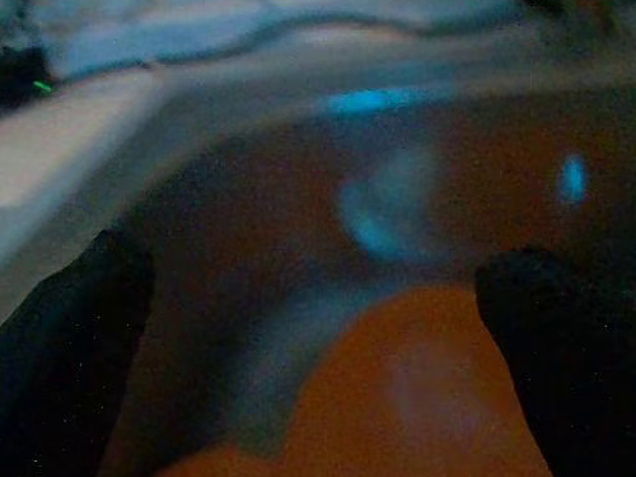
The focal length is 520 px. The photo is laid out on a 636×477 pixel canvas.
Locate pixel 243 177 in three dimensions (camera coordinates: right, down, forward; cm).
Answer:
(-4.4, -3.7, 29.9)

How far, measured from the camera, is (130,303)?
85 mm

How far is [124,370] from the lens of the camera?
83 mm

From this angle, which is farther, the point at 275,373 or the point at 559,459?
the point at 275,373

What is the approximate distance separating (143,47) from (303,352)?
0.262 meters

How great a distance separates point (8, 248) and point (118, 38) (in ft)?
0.755

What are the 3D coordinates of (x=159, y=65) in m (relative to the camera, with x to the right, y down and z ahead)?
(-0.123, -0.135, 0.383)

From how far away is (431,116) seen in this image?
29.3cm

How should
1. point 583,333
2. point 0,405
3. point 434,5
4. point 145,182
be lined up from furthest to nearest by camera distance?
1. point 434,5
2. point 145,182
3. point 583,333
4. point 0,405

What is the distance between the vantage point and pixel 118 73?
38.7 cm

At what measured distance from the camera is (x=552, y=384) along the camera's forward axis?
0.264 ft

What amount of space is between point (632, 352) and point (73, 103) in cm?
38.4

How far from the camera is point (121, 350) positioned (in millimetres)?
81

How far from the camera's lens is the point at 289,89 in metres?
0.318

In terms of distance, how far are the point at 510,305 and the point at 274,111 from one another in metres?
0.240

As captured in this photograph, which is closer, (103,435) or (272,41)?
(103,435)

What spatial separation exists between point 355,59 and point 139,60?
174mm

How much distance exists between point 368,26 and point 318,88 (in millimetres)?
73

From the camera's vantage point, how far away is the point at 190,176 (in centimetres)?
28.0

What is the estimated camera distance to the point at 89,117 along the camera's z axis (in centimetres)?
33.6

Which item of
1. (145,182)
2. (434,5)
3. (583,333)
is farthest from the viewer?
(434,5)

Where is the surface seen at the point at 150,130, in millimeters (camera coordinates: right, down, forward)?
(-103, -67, 305)

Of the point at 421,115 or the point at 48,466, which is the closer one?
the point at 48,466
